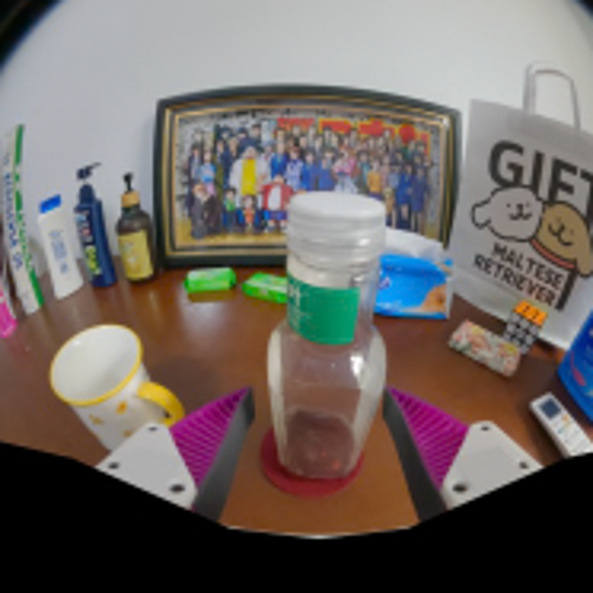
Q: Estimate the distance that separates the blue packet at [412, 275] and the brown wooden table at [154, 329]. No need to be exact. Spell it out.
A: Thirty-seven centimetres.
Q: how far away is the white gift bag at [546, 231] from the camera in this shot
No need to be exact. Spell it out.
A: Twenty-seven centimetres.
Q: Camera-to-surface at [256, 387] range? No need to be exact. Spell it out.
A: Twenty-eight centimetres.
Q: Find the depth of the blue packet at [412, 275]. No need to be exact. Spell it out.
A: Thirty-seven centimetres.
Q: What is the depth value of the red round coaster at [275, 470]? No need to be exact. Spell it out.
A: Twenty centimetres.
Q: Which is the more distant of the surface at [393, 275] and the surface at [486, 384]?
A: The surface at [393, 275].
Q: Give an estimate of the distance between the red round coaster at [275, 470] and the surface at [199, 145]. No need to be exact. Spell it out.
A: Fifty-two centimetres.
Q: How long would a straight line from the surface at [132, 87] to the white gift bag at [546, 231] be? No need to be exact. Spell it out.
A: Eighty-four centimetres.
